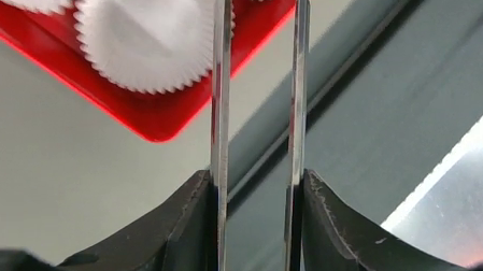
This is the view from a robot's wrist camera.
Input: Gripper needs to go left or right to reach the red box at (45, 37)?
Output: left
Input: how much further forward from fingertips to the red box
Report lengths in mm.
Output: 77
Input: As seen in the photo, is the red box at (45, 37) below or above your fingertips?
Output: above
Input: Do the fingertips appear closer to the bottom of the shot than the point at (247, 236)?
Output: no
